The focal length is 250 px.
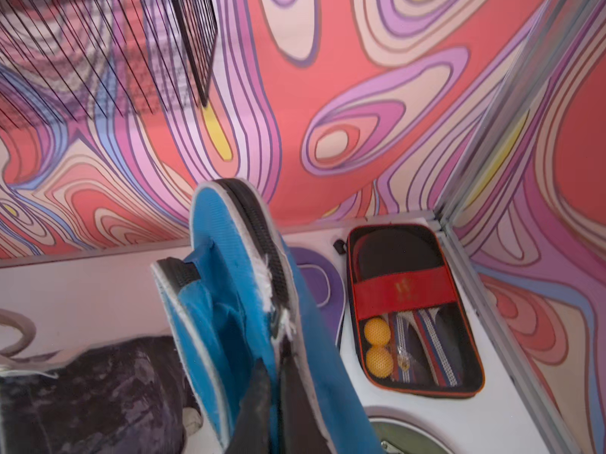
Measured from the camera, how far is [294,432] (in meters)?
0.063

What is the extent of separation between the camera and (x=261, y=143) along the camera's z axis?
462 millimetres

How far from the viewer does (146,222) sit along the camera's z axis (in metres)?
0.553

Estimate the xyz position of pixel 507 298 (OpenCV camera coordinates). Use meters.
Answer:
(0.360, 0.119, 0.502)

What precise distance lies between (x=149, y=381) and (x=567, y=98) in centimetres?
61.4

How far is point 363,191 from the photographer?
57.5 cm

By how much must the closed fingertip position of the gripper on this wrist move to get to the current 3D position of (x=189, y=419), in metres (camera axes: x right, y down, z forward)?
(-0.157, 0.213, 0.262)

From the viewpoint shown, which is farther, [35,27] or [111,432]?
[35,27]

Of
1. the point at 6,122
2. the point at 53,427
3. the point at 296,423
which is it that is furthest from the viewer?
the point at 6,122

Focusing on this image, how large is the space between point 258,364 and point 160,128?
451 millimetres

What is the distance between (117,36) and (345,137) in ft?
1.220

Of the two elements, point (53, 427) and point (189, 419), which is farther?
point (189, 419)

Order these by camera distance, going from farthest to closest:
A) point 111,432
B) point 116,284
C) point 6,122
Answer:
1. point 116,284
2. point 6,122
3. point 111,432

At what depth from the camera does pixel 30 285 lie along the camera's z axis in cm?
50.4

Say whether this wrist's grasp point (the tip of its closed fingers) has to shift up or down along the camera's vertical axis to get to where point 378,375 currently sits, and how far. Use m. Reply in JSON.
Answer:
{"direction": "down", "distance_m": 0.155}

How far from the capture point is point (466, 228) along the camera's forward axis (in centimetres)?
59.4

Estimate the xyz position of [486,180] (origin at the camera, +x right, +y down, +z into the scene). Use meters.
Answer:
(0.341, -0.083, 0.526)

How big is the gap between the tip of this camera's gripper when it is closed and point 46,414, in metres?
0.186

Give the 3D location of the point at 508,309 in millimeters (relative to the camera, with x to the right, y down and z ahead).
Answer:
(361, 137, 502)

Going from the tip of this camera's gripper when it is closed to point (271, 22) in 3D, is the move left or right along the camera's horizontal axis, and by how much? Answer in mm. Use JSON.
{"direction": "left", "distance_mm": 32}

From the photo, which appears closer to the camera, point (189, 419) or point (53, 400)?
point (53, 400)

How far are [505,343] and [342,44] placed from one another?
529 mm

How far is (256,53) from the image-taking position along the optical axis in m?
0.351

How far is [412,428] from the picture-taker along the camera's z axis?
36.5 centimetres

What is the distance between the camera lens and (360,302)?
446 mm

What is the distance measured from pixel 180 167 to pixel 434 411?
1.837 feet

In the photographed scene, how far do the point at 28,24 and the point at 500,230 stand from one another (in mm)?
770
